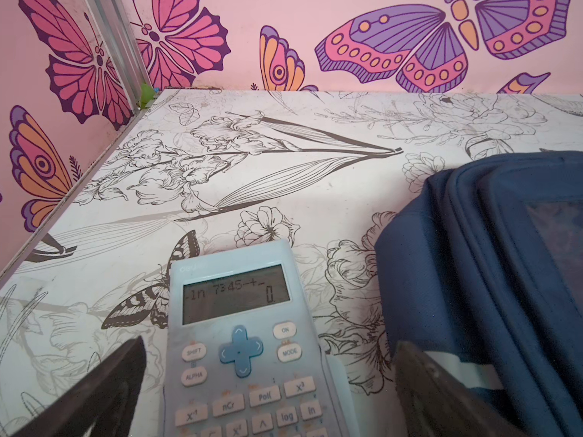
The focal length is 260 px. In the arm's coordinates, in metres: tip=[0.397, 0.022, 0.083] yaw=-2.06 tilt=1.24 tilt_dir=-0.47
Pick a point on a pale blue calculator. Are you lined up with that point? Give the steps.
Pale blue calculator: pixel (245, 342)
Spot straight below the gripper: (269, 382)
Offset right in the picture: about -0.012 m
Offset up in the picture: about 0.016 m
Picture right, in the arm's axes = (cos(yaw), sin(yaw)) = (cos(-2.06), sin(-2.06)) = (-0.470, -0.883)
Picture up, in the arm's axes = (-sin(yaw), cos(yaw)) = (0.883, -0.470)
Move = offset right * picture right + offset up * picture up = -0.012 * (-0.470, -0.883) + 0.016 * (0.883, -0.470) = (0.020, 0.003) m
Goal = tip + move = (0.397, 0.022) + (0.020, 0.003) = (0.417, 0.025) m
Distance to move = sqrt(0.020^2 + 0.003^2) = 0.02022 m
Lined up (within 0.02 m)? 0.02022 >= 0.02, so no
